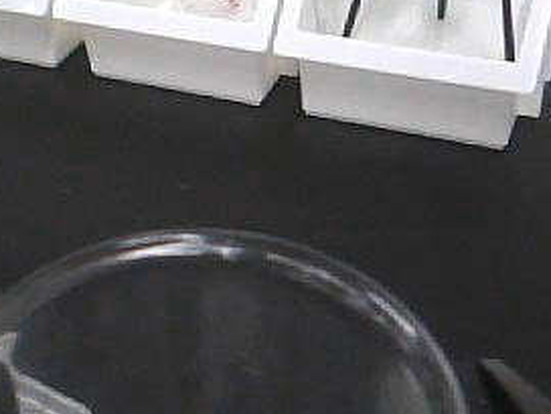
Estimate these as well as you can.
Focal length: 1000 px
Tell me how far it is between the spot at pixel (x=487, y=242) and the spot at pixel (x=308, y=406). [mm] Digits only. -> 443
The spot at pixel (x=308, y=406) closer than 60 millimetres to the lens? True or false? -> False
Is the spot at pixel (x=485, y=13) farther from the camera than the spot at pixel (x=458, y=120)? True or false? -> True
